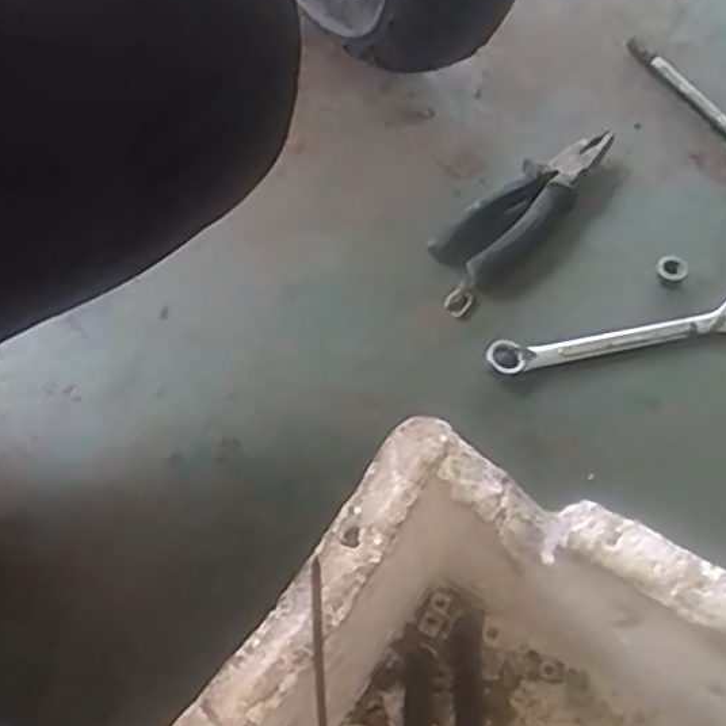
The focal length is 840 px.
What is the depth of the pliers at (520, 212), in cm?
61.1
